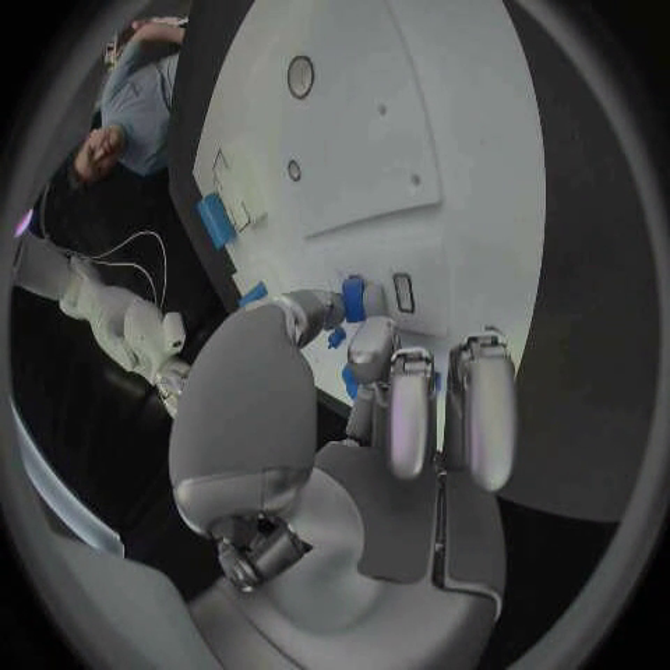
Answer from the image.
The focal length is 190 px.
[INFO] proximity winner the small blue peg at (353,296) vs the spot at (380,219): the spot at (380,219)
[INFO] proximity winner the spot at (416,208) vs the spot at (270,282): the spot at (416,208)
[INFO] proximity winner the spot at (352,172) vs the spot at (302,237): the spot at (352,172)
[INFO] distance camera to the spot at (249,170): 13.4 centimetres
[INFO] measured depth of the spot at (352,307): 12.6 centimetres
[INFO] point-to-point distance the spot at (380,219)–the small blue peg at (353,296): 4.3 centimetres
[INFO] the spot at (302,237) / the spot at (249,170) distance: 7.4 centimetres
